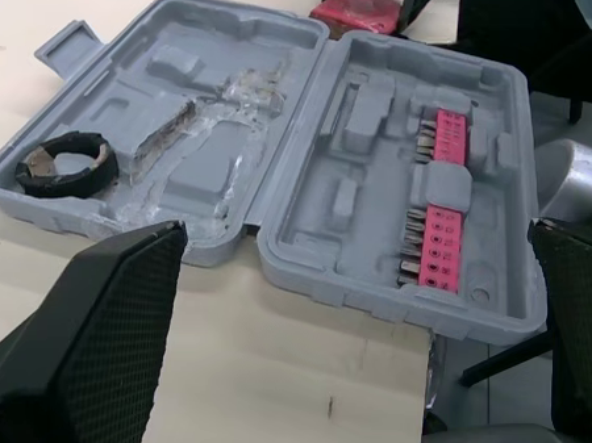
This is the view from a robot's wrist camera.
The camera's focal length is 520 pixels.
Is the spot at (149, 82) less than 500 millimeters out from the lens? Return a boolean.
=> true
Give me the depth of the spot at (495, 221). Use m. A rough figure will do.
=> roughly 0.25 meters
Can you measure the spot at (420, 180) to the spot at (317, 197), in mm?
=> roughly 52 millimeters
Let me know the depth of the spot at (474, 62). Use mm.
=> roughly 321 millimeters
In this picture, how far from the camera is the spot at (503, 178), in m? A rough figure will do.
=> roughly 0.26 meters
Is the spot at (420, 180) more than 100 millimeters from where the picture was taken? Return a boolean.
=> true
